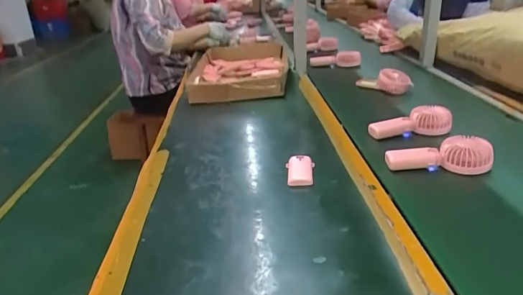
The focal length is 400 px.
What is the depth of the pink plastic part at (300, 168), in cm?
71.9
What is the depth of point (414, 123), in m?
0.833
